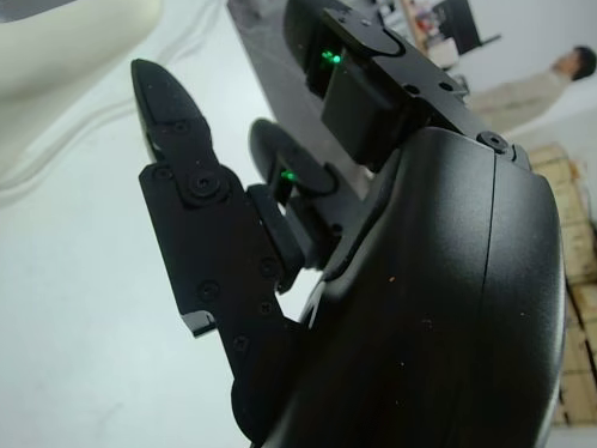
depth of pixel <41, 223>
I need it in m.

Around 0.237 m.

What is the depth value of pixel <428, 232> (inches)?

About 2.4 in.

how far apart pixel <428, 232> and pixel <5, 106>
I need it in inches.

Roughly 4.7 in.

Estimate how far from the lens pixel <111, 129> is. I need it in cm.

It's roughly 29.0 cm from the lens.

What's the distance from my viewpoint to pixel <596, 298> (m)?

The depth is 2.362 m.

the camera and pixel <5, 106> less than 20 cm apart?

yes

